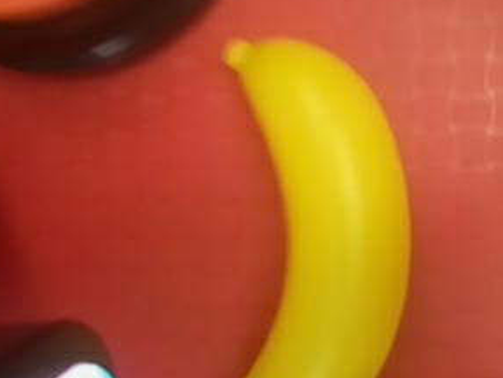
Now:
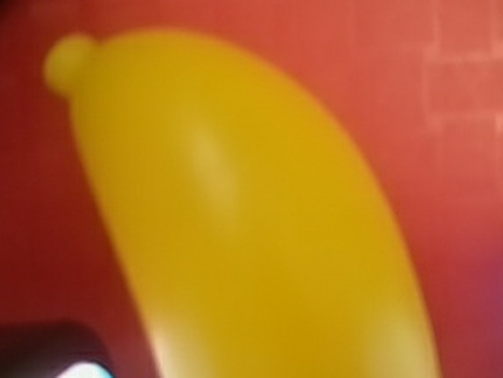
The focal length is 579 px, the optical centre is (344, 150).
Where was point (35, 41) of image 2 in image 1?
[213, 49]
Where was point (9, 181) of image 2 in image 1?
[194, 122]
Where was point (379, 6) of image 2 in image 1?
[396, 40]
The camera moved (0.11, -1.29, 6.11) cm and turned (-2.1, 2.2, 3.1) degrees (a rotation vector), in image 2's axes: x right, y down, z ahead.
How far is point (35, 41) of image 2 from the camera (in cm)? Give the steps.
In image 1: (213, 49)
Lens distortion: too large to triangulate
Depth ≈ 6.8 cm
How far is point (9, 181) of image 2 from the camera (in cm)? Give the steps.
In image 1: (194, 122)
Lens distortion: too large to triangulate
Depth ≈ 6.8 cm
